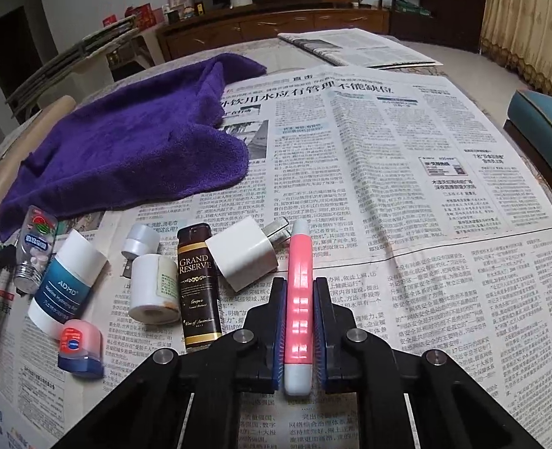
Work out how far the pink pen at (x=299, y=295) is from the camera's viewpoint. About 10.4 centimetres.
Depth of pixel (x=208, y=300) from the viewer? About 12.7 centimetres.
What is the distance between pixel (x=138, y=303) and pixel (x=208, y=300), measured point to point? About 3.7 centimetres.
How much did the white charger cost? Can't tell from the photo
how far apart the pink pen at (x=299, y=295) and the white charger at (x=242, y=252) About 3.6 centimetres.
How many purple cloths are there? One
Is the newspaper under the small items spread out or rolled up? Spread out
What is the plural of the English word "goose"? Geese
